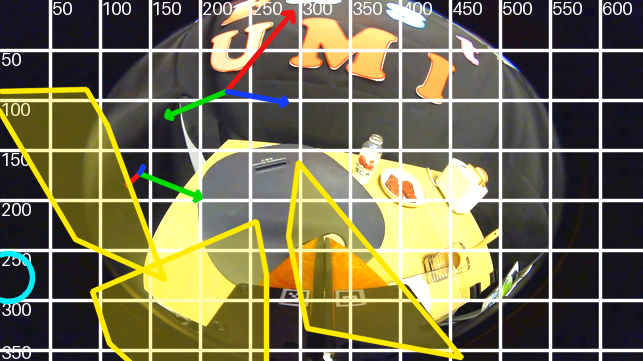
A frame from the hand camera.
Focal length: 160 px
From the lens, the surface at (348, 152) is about 28.5 inches away.
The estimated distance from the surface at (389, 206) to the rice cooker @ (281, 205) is 15.3 inches.
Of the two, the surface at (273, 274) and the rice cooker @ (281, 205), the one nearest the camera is the surface at (273, 274).
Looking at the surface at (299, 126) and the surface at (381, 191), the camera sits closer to the surface at (381, 191).
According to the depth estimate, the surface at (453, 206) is 18.3 inches from the camera.
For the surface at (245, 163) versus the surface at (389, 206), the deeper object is the surface at (389, 206).
